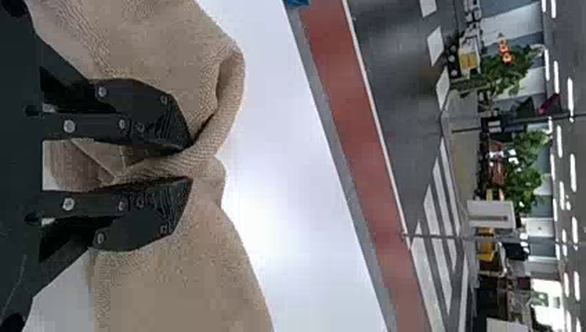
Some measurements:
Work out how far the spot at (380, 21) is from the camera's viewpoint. It's about 3.52 m away.
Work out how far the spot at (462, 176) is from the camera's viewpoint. It's about 7.67 m away.
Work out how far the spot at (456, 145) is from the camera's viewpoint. It's about 7.40 m away.
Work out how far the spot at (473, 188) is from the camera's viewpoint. It's about 9.35 m away.
